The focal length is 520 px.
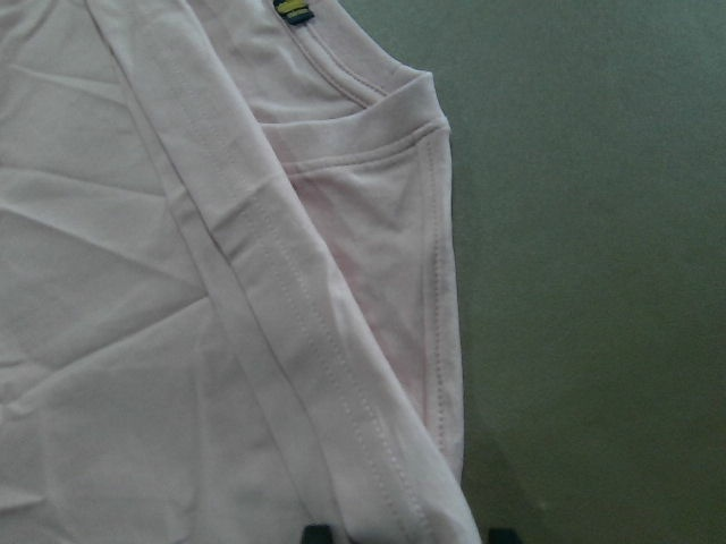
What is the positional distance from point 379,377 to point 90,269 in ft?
0.360

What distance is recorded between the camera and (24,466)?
0.164 m

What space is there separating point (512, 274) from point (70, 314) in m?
0.150

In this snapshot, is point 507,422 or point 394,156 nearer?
point 507,422

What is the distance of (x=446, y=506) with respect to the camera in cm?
13.9

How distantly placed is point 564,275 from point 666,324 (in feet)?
0.109

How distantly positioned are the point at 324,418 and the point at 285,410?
1.4 cm

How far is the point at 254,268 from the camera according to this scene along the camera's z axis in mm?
174

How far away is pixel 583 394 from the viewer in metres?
0.157

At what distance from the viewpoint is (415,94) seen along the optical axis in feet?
0.620

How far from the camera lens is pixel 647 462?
150mm

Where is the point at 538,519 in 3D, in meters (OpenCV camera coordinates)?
(0.049, 0.071, 0.148)

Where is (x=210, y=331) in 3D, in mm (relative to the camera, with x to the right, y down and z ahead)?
(-51, 20, 173)

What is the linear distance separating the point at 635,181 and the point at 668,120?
0.027 m

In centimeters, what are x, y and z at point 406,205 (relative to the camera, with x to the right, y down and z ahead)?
(1.4, -2.2, 18.0)

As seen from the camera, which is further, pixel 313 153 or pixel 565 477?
pixel 313 153

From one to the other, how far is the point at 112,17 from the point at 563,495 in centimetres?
24.0

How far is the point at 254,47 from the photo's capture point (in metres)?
0.208

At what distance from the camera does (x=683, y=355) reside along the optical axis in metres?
0.158

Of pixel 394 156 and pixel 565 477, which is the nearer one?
pixel 565 477

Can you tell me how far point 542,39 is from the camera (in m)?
0.197
